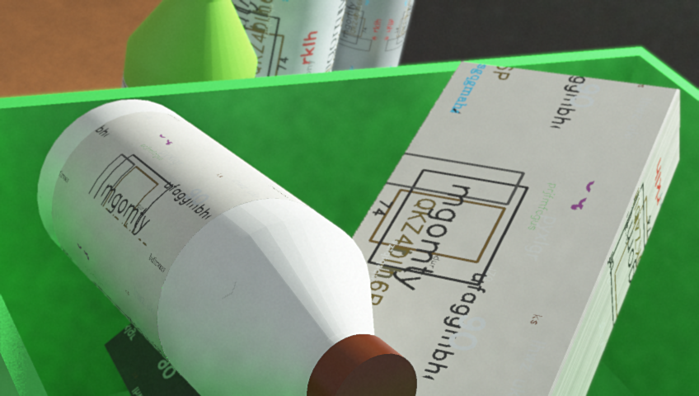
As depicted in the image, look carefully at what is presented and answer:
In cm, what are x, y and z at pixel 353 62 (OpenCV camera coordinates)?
(0.2, -9.0, 83.8)

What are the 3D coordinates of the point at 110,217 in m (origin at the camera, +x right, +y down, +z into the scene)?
(-0.081, 0.007, 0.429)

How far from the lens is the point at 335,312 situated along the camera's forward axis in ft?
1.231

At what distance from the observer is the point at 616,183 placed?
48.0 centimetres

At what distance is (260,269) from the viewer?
0.379 meters

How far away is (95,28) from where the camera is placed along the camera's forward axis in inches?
89.09

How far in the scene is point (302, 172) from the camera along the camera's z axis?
58.7cm

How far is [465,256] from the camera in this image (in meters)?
0.464

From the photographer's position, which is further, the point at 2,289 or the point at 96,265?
the point at 2,289

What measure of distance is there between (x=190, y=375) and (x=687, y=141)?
338 millimetres

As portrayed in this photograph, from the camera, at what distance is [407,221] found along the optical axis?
0.484m

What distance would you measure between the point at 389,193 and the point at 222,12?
0.184m

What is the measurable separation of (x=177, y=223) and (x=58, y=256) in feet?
0.528

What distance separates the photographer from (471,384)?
1.374ft

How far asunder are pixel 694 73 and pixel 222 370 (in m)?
0.846

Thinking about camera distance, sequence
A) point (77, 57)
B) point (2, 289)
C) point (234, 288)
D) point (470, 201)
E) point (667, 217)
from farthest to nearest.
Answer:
point (77, 57) > point (667, 217) > point (2, 289) > point (470, 201) > point (234, 288)

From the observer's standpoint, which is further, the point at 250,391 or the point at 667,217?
the point at 667,217
